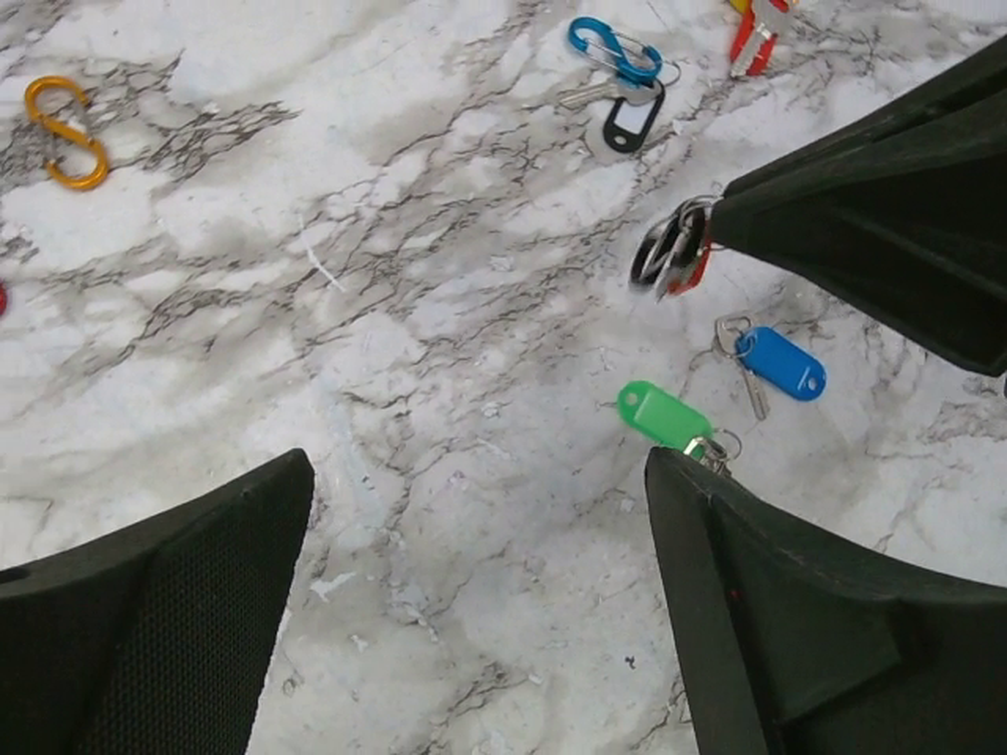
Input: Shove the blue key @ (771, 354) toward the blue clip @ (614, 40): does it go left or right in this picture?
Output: left
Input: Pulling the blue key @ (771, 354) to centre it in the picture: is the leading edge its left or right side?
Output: left
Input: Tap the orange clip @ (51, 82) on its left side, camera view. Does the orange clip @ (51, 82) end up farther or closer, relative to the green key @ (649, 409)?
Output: closer
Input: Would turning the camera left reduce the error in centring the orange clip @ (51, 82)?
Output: yes
